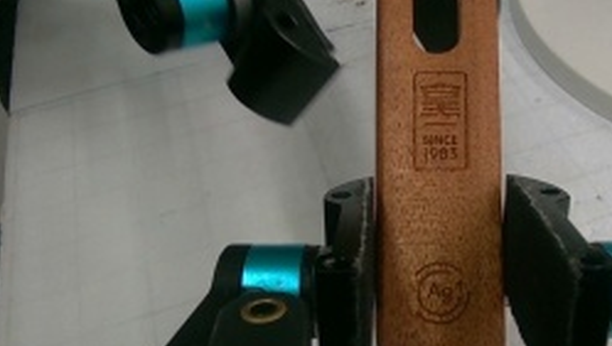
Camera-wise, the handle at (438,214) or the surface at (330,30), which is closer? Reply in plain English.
Comparing how far the handle at (438,214) and the surface at (330,30) are from the camera, the nearer is the handle at (438,214).
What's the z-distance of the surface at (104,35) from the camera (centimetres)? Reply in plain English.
The distance from the camera to the surface at (104,35) is 29.2 cm.
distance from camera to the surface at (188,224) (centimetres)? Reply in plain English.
The z-distance from the camera to the surface at (188,224) is 20.9 cm.
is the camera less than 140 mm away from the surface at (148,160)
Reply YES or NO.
NO.
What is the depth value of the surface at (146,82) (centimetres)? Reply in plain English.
In this image, the depth of the surface at (146,82) is roughly 26.5 cm.
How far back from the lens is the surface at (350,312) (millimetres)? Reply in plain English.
Along the camera's viewing axis, the surface at (350,312) is 70 mm out.
